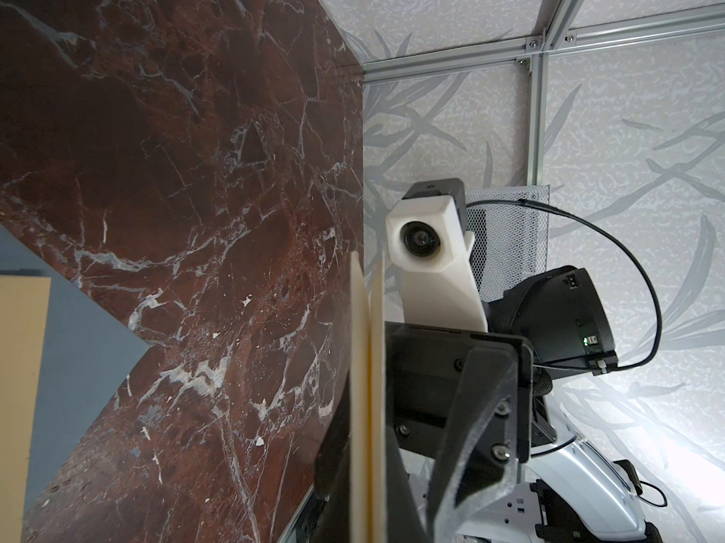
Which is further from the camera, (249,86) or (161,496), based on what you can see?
(249,86)

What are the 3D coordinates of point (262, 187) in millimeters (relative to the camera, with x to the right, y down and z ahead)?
(-114, -91, 354)

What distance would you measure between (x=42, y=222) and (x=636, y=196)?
0.867 m

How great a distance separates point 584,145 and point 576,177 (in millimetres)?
63

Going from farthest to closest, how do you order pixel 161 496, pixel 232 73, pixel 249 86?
1. pixel 249 86
2. pixel 232 73
3. pixel 161 496

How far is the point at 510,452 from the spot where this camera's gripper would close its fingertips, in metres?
0.090

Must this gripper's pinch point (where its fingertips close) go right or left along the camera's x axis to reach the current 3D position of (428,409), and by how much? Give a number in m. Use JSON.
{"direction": "right", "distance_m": 0.036}

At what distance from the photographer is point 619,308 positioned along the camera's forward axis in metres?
0.639

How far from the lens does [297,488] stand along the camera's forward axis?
453 mm

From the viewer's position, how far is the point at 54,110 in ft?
0.584

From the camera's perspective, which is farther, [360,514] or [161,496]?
[161,496]

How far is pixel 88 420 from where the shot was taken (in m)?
0.198

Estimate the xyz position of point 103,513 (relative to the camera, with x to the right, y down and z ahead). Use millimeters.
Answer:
(-172, 151, 209)

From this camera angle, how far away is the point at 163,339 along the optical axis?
24.6 cm

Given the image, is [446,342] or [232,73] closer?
[446,342]

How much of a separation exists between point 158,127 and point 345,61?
45.0cm

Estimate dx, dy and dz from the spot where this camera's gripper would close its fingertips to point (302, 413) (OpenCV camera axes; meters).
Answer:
(-0.092, 0.150, 0.367)

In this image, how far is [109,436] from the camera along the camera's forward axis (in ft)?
0.691

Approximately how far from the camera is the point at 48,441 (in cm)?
18.0

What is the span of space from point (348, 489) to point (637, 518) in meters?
0.405

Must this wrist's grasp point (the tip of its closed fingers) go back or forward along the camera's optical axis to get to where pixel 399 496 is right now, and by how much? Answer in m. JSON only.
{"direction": "back", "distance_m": 0.028}

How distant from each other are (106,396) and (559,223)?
77.3 cm

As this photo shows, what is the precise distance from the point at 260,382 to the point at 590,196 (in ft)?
2.353

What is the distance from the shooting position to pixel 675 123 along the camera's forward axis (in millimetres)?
572

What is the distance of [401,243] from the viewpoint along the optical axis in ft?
0.537

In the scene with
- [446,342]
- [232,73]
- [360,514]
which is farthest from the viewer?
[232,73]

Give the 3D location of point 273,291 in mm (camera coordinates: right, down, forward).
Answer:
(-109, 24, 382)
